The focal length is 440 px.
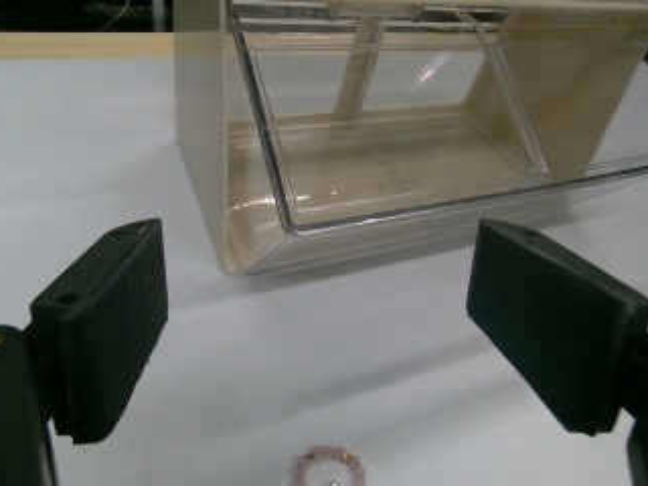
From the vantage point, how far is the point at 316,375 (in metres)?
0.207

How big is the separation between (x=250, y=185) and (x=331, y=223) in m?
0.126

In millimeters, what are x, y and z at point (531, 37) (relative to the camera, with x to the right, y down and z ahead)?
(124, -123, 272)

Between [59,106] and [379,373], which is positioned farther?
[59,106]

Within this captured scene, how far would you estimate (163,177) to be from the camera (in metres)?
0.274

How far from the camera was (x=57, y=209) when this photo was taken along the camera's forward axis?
23.8 cm

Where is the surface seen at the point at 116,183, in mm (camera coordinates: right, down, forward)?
(-128, -37, 262)

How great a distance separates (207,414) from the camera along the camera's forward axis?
182mm

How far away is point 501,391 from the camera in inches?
8.80

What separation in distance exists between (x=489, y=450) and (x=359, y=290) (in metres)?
0.097

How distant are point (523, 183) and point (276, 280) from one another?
0.426 ft

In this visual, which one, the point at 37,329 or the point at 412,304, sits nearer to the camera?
the point at 37,329

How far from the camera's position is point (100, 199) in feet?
0.820

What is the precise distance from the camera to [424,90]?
376 millimetres

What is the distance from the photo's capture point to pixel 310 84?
331mm

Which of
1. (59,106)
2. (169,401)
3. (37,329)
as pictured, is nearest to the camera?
(37,329)

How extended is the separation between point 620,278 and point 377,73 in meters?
0.220

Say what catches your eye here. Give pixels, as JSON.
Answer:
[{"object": "ring", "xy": [331, 468]}]
